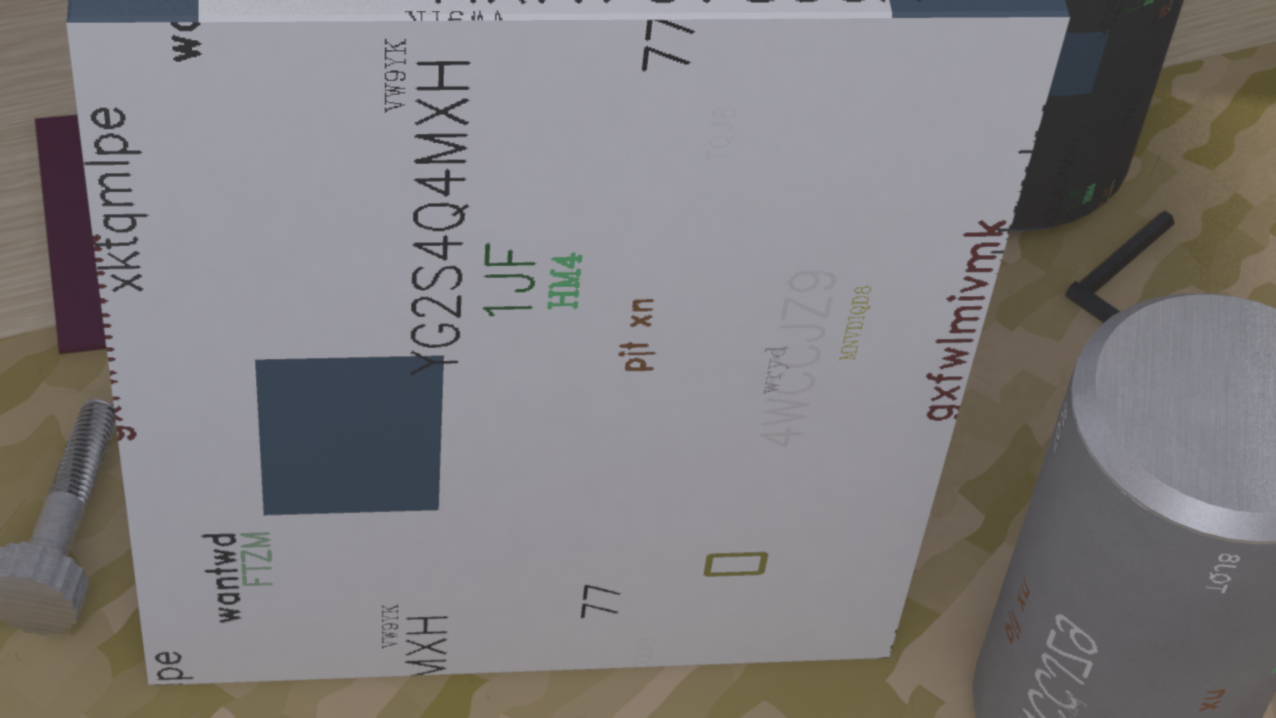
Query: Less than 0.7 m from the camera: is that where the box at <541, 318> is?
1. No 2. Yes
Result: 2.
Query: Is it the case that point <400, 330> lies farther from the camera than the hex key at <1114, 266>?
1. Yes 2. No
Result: 2.
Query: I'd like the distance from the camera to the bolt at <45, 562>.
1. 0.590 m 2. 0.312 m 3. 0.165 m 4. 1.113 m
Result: 1.
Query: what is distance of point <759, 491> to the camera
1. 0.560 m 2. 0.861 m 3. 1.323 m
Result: 1.
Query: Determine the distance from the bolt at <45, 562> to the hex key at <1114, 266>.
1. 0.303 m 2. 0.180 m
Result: 1.
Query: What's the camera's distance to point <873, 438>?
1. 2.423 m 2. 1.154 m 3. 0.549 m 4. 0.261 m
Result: 3.
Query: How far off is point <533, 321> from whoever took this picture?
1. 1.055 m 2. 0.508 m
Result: 2.
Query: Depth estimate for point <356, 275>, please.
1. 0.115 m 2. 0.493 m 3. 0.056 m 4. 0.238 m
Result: 2.
